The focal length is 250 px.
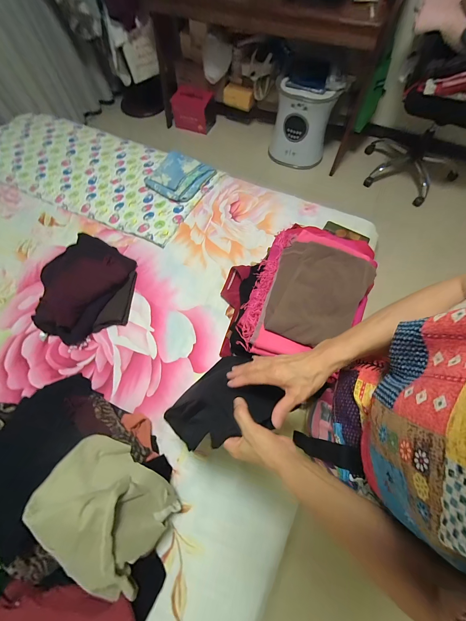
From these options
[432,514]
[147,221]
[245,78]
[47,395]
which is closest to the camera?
[432,514]

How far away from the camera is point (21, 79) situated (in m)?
1.422

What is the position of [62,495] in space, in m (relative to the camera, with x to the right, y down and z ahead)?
(-0.304, 0.331, 0.440)

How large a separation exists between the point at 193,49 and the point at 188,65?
3.68 inches

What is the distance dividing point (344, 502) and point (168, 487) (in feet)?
1.281

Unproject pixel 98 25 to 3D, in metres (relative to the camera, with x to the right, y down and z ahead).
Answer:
(-0.806, -1.711, 1.480)

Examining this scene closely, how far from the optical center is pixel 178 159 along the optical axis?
1005mm

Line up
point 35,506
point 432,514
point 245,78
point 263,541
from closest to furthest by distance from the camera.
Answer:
point 432,514 < point 35,506 < point 263,541 < point 245,78

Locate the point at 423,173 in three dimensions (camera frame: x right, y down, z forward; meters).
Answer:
(1.235, -0.886, 1.600)

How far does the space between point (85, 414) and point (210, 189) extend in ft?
2.869

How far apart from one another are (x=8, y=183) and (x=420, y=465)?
1498 mm

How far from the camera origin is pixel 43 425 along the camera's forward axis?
0.627m

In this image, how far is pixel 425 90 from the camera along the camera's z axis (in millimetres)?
1147

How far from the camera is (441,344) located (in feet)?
0.790

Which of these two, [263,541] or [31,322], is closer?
[263,541]

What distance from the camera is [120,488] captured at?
1.540 feet

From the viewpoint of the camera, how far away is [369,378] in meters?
0.372

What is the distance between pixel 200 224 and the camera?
912 millimetres

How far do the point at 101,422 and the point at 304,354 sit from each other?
50.6 cm

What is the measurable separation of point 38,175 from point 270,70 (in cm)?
156.6

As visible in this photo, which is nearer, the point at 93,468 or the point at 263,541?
the point at 93,468

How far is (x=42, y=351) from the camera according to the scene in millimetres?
733

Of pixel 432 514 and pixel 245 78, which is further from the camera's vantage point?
pixel 245 78
